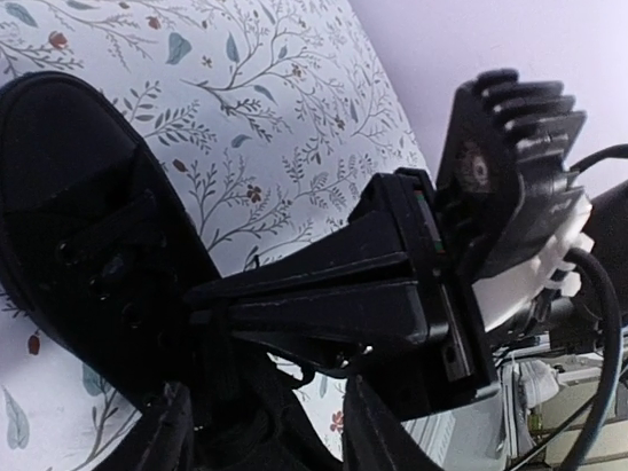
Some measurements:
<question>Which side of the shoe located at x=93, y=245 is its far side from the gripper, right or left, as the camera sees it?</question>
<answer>Left.</answer>
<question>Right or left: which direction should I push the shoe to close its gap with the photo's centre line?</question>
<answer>Right.</answer>
